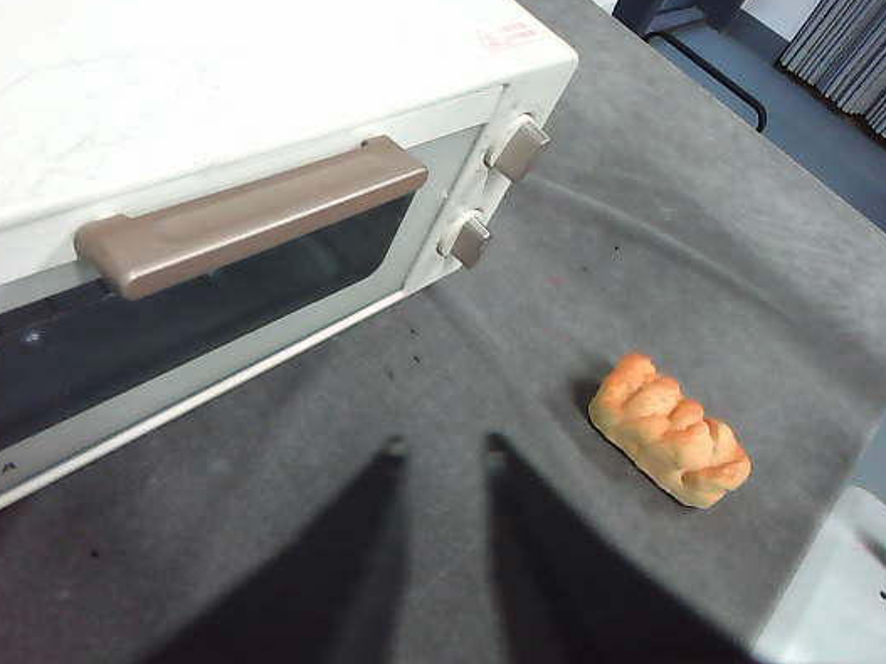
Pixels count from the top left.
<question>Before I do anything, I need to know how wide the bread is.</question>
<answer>Looks like 5.6 cm.</answer>
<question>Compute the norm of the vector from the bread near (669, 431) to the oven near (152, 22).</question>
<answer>My estimate is 37.1 cm.</answer>
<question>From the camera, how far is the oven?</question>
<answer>I'd estimate 29.2 cm.</answer>
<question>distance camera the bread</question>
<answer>48.1 cm.</answer>
